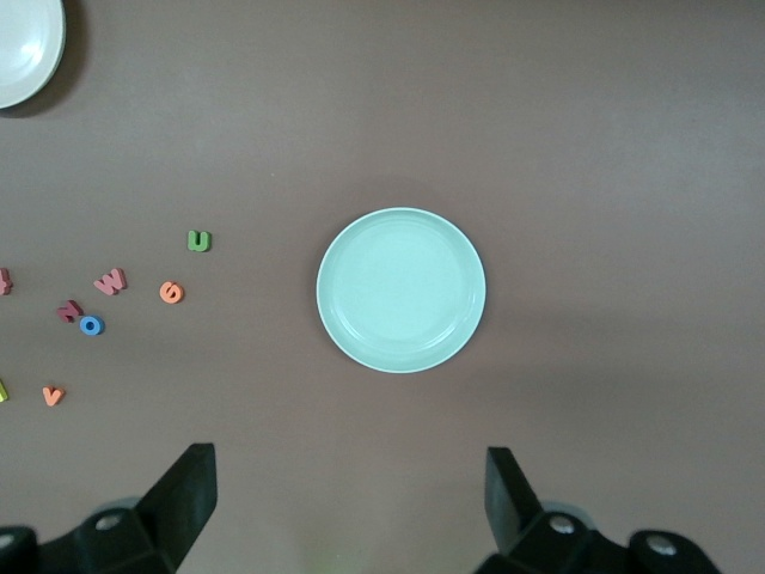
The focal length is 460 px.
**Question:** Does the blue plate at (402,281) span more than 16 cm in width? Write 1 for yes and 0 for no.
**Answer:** 1

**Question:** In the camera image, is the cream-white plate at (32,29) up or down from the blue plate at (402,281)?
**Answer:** up

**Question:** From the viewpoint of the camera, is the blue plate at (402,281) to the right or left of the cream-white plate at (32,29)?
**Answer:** right

